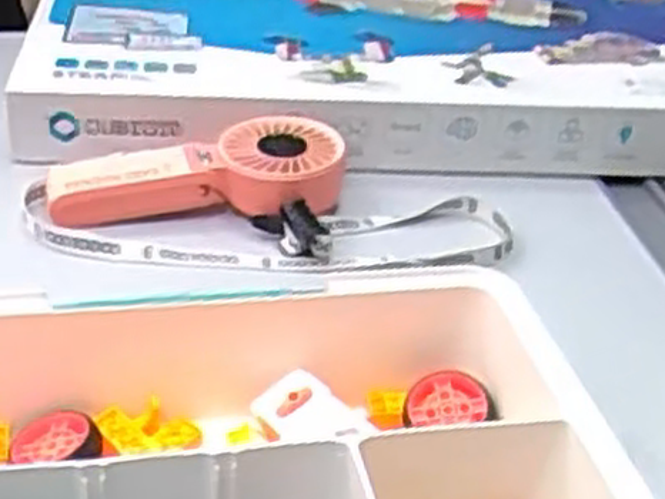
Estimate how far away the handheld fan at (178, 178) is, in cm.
67.7
